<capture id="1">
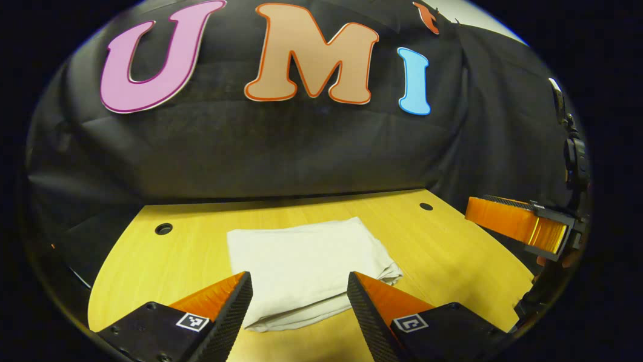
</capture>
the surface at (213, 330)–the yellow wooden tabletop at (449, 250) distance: 517 mm.
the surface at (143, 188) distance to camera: 312 mm.
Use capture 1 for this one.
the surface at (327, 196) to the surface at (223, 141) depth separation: 206 mm.
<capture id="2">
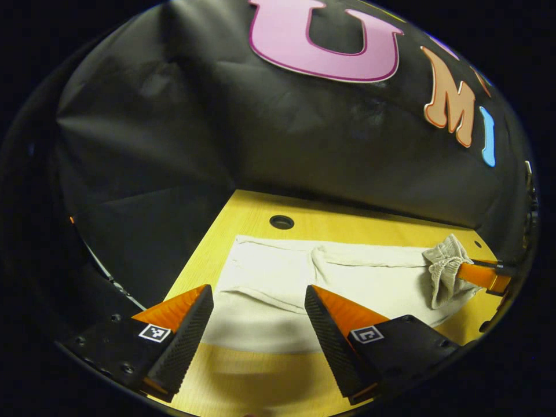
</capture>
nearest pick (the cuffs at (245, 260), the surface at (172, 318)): The surface at (172, 318).
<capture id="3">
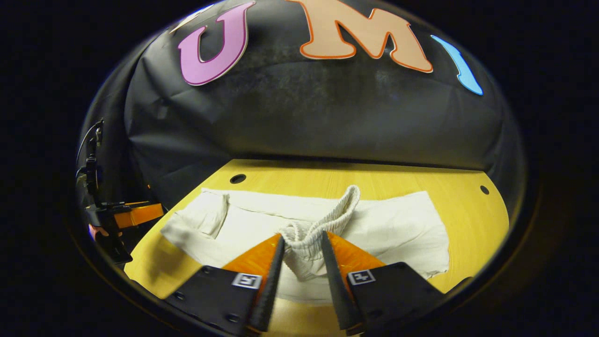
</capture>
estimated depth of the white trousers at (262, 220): 255 mm.
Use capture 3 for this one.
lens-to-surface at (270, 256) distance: 88 mm.
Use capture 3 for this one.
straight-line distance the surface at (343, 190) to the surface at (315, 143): 141 mm.
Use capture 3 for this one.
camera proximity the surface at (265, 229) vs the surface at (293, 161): The surface at (265, 229).
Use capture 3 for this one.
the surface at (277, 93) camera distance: 273 mm.
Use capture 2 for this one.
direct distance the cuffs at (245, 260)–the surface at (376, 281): 223 mm.
